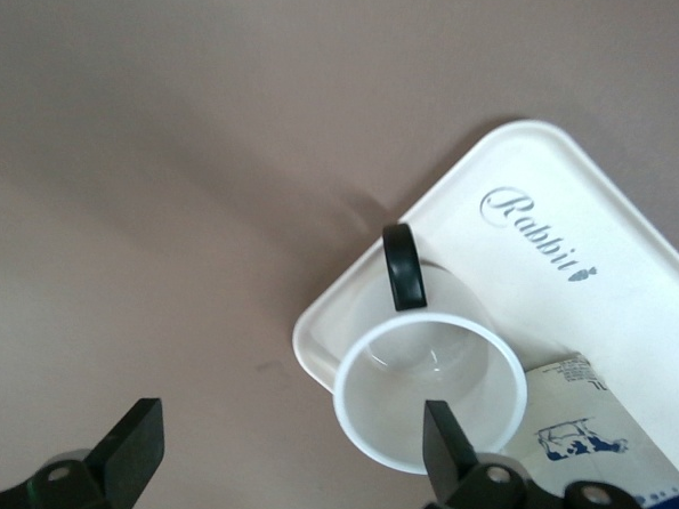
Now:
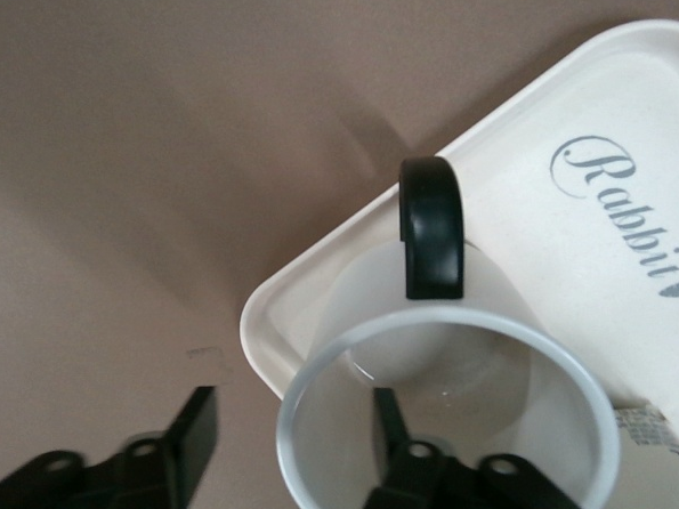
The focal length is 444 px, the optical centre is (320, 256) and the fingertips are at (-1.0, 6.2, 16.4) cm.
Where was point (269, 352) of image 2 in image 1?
[315, 358]
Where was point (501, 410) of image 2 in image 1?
[474, 374]
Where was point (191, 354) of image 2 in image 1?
[259, 369]
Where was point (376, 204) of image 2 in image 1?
[372, 250]
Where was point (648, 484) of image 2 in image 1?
[572, 404]
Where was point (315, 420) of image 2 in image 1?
[356, 397]
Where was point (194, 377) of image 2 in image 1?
[264, 385]
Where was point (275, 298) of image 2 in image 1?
[314, 321]
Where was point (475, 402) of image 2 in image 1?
[459, 371]
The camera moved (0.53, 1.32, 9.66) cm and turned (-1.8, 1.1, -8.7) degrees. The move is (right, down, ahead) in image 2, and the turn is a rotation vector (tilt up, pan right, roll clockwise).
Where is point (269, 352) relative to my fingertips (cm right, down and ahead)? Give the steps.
In image 1: (315, 358)
Lens distortion: small
Without the rotation = (315, 358) rotated by (1.8, -1.1, 8.7) degrees = (292, 341)
Parallax in x = 292 - 269 = 23 px
Pixels from centre = 292 - 320 = -28 px
Depth = (focal length * move right - pixels from centre * move ahead) / parallax = (444 * 0.53 - (-28) * 9.66) / 23 = (235.32 - (-270.48)) / 23 = 505.8 / 23 = 22.0 cm
Right of the camera = (x - centre x) * depth / focal length = (269 - 320) * 22.0 / 444 = -2.5 cm
Down from the camera = (y - centre y) * depth / focal length = (352 - 256) * 22.0 / 444 = 4.8 cm
Offset = (right, down, depth) - fingertips = (-2.5, 4.8, 22.0) - (-1.0, 6.2, 16.4) = (-1.5, -1.4, 5.6) cm
Would the fingertips close on that exact spot? no
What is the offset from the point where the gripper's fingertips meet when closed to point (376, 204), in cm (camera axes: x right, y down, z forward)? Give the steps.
In image 1: (372, 250)
Lens distortion: small
Without the rotation = (372, 250) rotated by (1.8, -1.1, 8.7) degrees = (365, 243)
Parallax in y = 243 - 204 = 39 px
Pixels from centre = 243 - 256 = -13 px
Depth = (focal length * move down - pixels from centre * move ahead) / parallax = (444 * 1.32 - (-13) * 9.66) / 39 = (586.08 - (-125.58)) / 39 = 711.66 / 39 = 18.2 cm
Right of the camera = (x - centre x) * depth / focal length = (376 - 320) * 18.2 / 444 = 2.3 cm
Down from the camera = (y - centre y) * depth / focal length = (204 - 256) * 18.2 / 444 = -2.1 cm
Offset = (right, down, depth) - fingertips = (2.3, -2.1, 18.2) - (-1.0, 6.2, 16.4) = (3.3, -8.3, 1.8) cm
Would the fingertips close on that exact spot? no
